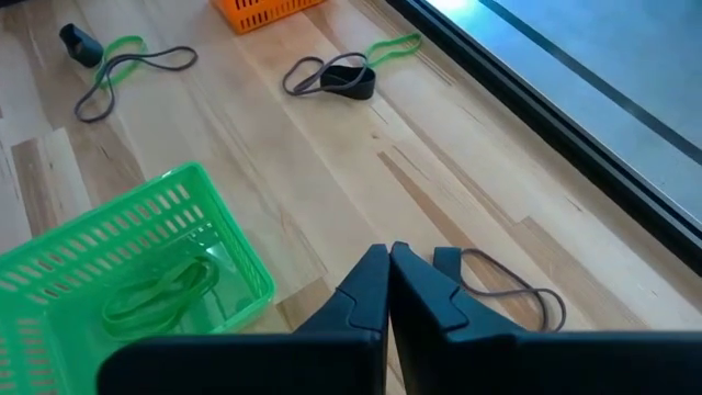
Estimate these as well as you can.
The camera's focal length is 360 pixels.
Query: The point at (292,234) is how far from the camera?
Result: 27.6 cm.
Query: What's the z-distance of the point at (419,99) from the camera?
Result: 34.7 cm.
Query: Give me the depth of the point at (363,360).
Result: 3.4 cm.
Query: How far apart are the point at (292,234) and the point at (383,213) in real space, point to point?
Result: 7.3 cm.
